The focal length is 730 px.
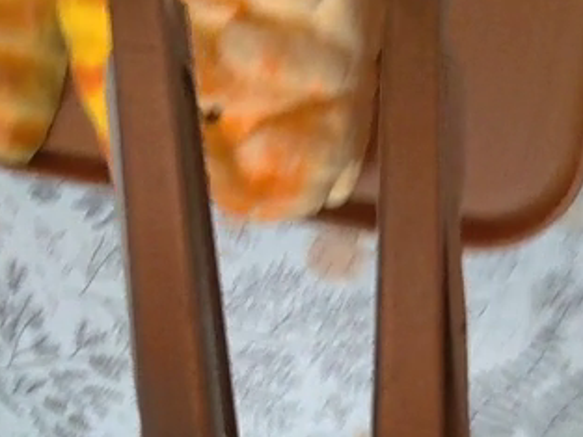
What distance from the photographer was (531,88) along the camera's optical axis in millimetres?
227

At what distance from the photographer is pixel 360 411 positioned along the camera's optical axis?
283 millimetres

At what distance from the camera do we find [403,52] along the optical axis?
3.37 inches

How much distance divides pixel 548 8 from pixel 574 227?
0.068 metres

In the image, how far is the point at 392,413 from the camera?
74 mm

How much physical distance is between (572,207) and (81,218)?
0.682 feet

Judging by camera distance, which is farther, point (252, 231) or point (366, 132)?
point (252, 231)

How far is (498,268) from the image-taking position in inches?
9.71

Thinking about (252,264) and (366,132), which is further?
(252,264)

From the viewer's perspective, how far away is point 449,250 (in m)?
0.078

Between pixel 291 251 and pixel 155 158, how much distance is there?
0.666ft

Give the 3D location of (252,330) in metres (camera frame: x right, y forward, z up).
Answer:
(-0.016, 0.298, -0.046)

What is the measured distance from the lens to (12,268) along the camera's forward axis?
35.6 cm

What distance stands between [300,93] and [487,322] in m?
0.104

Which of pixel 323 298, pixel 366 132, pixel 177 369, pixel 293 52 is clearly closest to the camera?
pixel 177 369

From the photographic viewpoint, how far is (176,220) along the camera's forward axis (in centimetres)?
7.8

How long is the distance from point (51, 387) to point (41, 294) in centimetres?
5.1

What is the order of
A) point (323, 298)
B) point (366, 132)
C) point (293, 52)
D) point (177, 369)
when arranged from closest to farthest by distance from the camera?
1. point (177, 369)
2. point (293, 52)
3. point (366, 132)
4. point (323, 298)

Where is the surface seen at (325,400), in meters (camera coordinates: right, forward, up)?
(0.014, 0.290, -0.074)

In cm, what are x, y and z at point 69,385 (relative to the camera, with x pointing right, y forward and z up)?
(-11.1, 35.7, -8.4)

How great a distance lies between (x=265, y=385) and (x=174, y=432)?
23.5 cm

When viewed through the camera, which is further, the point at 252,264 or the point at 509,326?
the point at 252,264

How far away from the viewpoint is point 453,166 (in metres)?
0.083
